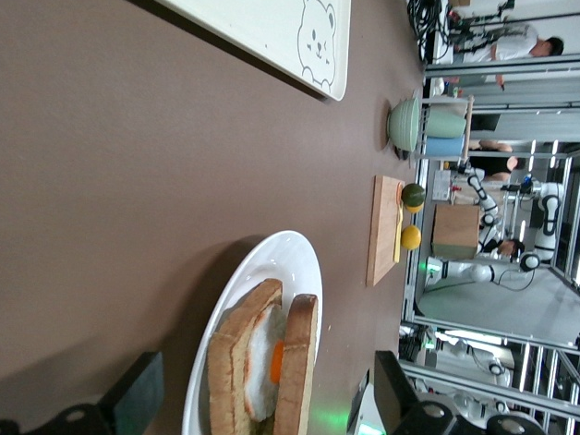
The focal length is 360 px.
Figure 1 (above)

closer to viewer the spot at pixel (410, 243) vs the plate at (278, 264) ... plate at (278, 264)
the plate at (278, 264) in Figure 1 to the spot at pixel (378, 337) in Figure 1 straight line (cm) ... 76
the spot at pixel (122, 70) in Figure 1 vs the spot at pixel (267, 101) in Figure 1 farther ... spot at pixel (267, 101) in Figure 1
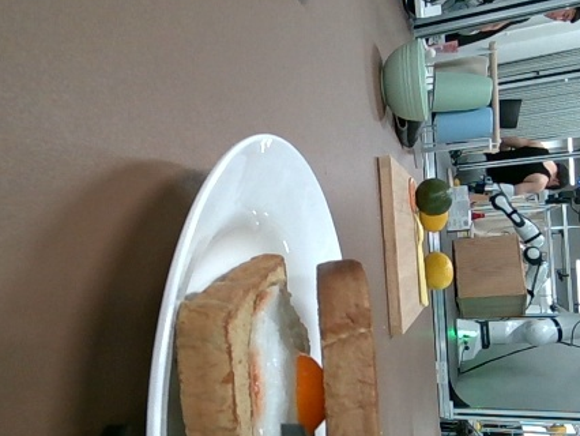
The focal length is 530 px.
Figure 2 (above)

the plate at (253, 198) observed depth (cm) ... 24
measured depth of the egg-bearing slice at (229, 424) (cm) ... 16
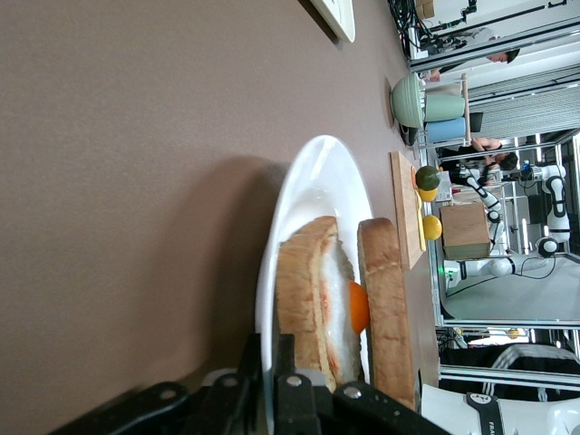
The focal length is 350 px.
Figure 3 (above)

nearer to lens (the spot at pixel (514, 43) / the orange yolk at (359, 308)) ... orange yolk at (359, 308)
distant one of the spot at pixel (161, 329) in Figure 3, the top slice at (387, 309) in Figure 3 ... top slice at (387, 309) in Figure 3
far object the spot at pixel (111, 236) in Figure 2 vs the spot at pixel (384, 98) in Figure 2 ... spot at pixel (384, 98) in Figure 2
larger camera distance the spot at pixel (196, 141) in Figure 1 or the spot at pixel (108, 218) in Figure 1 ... spot at pixel (196, 141) in Figure 1
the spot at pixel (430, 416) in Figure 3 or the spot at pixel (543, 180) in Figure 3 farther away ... spot at pixel (543, 180) in Figure 3
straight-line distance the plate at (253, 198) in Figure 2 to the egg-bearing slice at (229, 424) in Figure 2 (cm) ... 11
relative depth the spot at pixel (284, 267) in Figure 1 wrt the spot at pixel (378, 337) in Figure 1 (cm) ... -65
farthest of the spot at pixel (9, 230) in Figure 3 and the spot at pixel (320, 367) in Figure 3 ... spot at pixel (320, 367) in Figure 3
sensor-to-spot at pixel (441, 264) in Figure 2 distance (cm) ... 109
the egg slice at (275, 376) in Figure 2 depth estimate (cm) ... 19
